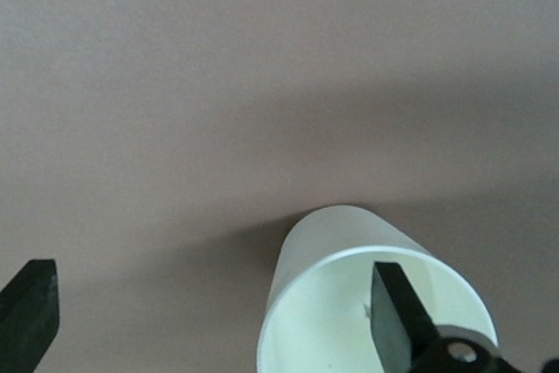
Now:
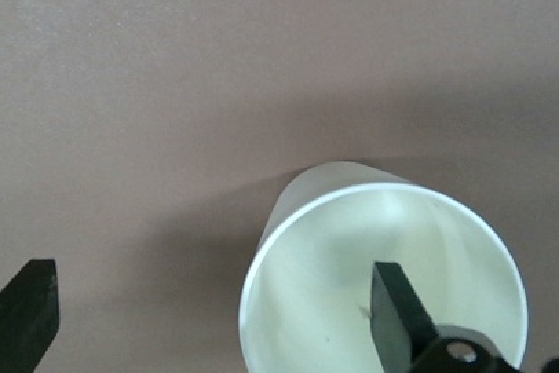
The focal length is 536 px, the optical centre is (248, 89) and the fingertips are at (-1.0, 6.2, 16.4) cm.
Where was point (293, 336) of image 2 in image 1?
[300, 364]
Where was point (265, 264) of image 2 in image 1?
[277, 300]
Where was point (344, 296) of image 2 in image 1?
[343, 314]
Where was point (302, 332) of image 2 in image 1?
[307, 360]
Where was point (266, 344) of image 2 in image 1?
out of view
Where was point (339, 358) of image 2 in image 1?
out of view
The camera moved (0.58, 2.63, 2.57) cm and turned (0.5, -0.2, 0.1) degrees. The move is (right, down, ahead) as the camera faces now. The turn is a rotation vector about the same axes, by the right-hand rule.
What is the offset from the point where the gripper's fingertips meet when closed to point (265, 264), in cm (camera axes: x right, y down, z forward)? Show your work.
Same point in image 1: (277, 300)
Lens distortion: small
Corrected for the turn = (277, 300) rotated by (-0.5, 0.2, -0.1) degrees = (279, 305)
Disparity in y = 305 - 264 = 41 px
Pixels from centre = 305 - 89 = 216 px
Depth = (focal length × move down - pixels from centre × move ahead) / disparity = (536 × 2.63 - 216 × 2.57) / 41 = (1409.68 - 555.12) / 41 = 854.56 / 41 = 20.8 cm
Right of the camera = (x - centre x) × depth / focal length = (265 - 248) × 20.8 / 536 = 0.7 cm
Down from the camera = (y - centre y) × depth / focal length = (264 - 89) × 20.8 / 536 = 6.8 cm
Offset = (right, down, depth) - fingertips = (0.7, 6.8, 20.8) - (-1.0, 6.2, 16.4) = (1.7, 0.6, 4.4) cm
Between the fingers? no
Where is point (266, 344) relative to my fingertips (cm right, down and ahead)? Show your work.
Same point in image 1: out of view, so can't triangulate
Depth by eye ≈ 16.1 cm
Right of the camera = (x - centre x) × depth / focal length = (266 - 248) × 16.1 / 536 = 0.5 cm
Down from the camera = (y - centre y) × depth / focal length = (344 - 89) × 16.1 / 536 = 7.7 cm
Offset = (right, down, depth) - fingertips = (0.5, 7.7, 16.1) - (-1.0, 6.2, 16.4) = (1.5, 1.5, -0.3) cm
Between the fingers? maybe
